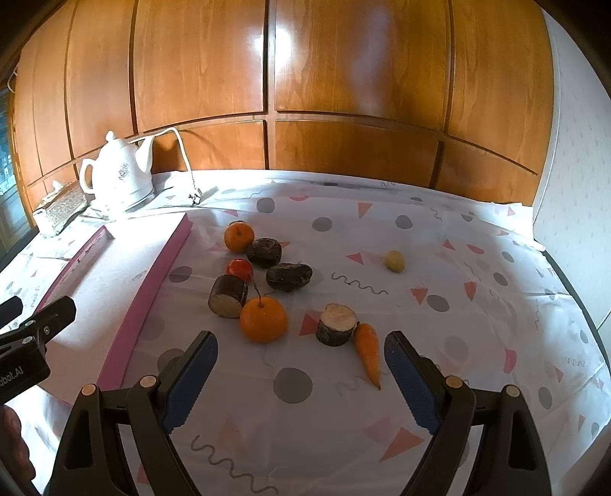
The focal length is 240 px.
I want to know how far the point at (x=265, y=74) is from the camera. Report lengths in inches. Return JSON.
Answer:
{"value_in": 15}
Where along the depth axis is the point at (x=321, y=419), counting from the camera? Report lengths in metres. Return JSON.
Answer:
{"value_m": 0.15}
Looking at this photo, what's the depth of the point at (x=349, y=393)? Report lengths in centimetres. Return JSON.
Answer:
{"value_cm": 16}
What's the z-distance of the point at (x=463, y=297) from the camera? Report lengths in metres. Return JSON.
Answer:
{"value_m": 0.25}
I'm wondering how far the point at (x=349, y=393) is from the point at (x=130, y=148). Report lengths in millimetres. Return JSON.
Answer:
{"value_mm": 588}
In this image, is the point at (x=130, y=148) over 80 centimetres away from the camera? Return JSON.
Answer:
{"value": false}
